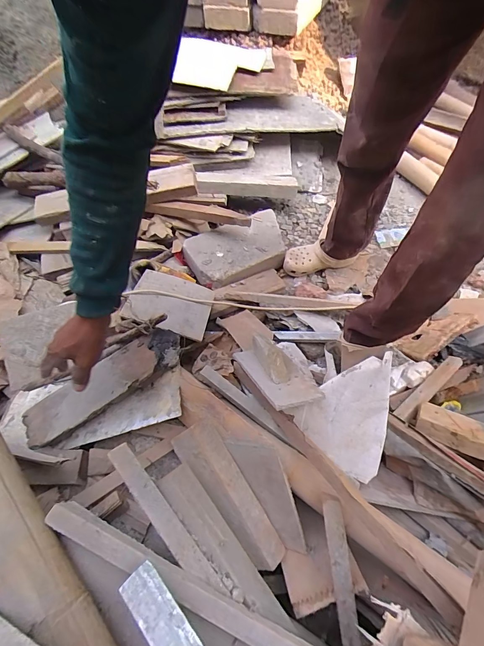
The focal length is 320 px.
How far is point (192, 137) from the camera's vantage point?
1089 millimetres

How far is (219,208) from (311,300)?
433mm

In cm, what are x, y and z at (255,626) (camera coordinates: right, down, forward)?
(1.6, 36.4, 38.8)

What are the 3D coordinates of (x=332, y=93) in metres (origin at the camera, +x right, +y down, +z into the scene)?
(0.398, -1.011, 1.426)

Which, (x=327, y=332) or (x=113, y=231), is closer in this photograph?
(x=113, y=231)

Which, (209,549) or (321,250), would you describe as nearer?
(209,549)

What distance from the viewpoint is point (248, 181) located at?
1108mm

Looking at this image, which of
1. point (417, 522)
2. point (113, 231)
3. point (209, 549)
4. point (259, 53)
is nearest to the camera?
point (113, 231)

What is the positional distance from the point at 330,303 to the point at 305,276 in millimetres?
161

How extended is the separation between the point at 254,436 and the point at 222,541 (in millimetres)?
177

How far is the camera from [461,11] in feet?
1.406

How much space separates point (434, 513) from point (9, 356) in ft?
3.070

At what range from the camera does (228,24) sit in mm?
1210

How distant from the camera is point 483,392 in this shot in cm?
64.9

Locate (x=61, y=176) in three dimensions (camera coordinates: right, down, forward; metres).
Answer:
(-0.597, -0.485, 1.072)

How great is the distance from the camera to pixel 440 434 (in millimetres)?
614

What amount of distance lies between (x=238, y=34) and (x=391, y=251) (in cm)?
100.9

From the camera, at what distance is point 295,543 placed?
0.547 meters

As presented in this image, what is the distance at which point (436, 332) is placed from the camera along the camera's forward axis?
32.43 inches

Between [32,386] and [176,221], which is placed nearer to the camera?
[32,386]

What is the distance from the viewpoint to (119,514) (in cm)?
55.6

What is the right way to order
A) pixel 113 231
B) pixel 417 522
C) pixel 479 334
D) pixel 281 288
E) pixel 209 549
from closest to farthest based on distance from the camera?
1. pixel 113 231
2. pixel 209 549
3. pixel 417 522
4. pixel 479 334
5. pixel 281 288

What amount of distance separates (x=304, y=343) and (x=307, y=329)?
5.4 cm
